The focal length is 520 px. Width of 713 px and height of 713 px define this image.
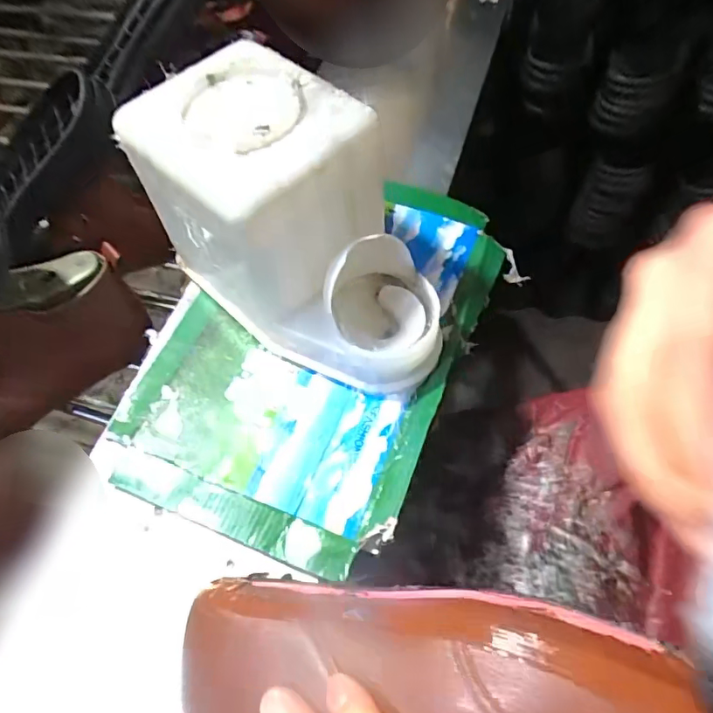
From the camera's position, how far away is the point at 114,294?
44.9cm

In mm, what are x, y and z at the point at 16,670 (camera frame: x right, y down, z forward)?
(-236, 218, 358)

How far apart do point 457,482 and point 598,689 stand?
12.29 inches

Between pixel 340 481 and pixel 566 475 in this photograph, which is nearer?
pixel 340 481

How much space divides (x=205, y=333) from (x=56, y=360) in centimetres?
12.9

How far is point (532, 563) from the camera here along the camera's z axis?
43.8 centimetres

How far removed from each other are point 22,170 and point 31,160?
19 mm

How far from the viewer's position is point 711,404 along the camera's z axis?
151 millimetres

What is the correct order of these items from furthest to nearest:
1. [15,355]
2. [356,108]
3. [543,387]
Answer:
[543,387]
[15,355]
[356,108]

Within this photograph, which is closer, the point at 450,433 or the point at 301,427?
the point at 301,427

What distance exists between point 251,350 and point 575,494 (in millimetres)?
297

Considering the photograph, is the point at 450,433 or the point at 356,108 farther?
the point at 450,433

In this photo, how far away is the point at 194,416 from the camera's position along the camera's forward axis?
1.358ft

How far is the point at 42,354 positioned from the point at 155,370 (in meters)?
0.095

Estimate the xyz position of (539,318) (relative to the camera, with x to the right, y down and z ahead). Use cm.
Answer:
(42.4, -8.8, 119.3)

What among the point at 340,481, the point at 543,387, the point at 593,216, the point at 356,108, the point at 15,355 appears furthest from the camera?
the point at 543,387

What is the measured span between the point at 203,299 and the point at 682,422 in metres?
0.406

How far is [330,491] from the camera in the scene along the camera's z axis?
0.380 meters

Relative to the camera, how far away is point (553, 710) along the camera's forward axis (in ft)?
0.602

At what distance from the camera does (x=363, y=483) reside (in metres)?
0.379

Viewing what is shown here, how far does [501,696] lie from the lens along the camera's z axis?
0.190 metres

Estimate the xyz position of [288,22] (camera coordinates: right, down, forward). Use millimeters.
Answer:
(-98, -484, 746)

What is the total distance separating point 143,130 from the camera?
343mm
